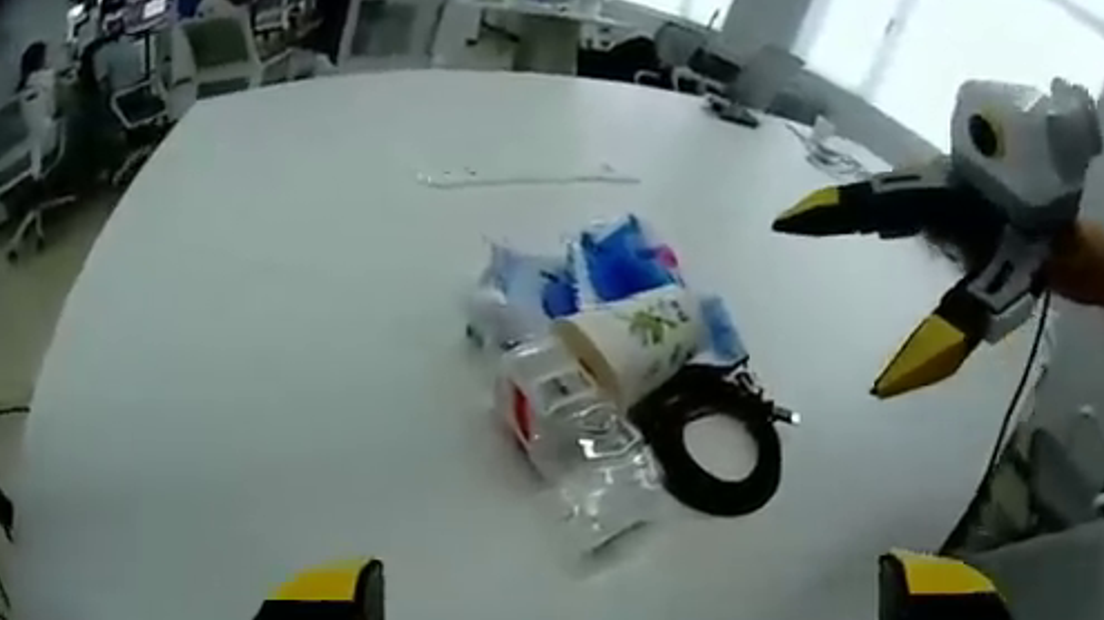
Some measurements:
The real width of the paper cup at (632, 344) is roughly 2.1 inches.
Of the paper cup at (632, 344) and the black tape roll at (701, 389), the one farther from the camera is the black tape roll.
